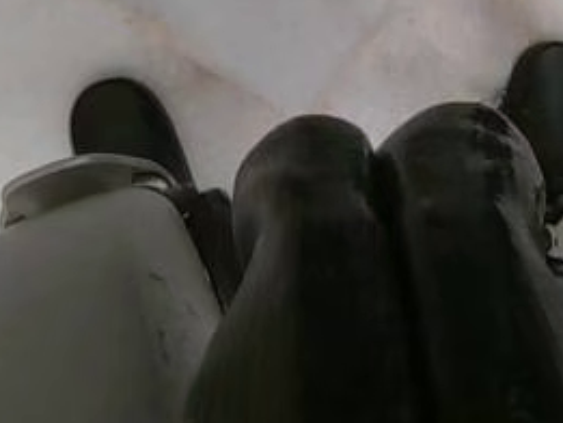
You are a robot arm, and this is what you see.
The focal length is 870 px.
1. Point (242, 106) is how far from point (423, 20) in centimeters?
The segment joining point (423, 20) and point (242, 106) has a length of 14.2cm.
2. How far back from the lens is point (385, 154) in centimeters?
The camera depth at point (385, 154) is 9.3cm.
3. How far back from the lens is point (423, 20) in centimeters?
Point (423, 20) appears at a camera distance of 60.8cm.
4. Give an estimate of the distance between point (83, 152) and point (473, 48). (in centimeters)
The real-world distance between point (83, 152) and point (473, 48) is approximately 28.2cm.
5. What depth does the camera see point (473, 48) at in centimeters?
The image puts point (473, 48) at a depth of 61.6cm.
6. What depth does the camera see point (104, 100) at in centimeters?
Point (104, 100) sits 57.5cm from the camera.
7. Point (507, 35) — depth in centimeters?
Point (507, 35) has a depth from the camera of 61.7cm.
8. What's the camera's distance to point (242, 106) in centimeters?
Point (242, 106) has a depth from the camera of 60.6cm.
